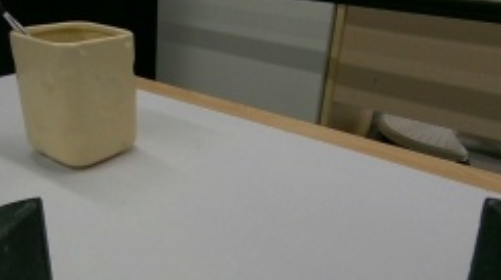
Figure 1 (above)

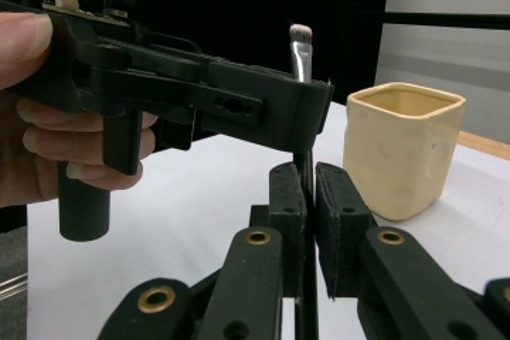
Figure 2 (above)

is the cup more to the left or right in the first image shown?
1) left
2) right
1

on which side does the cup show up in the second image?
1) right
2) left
1

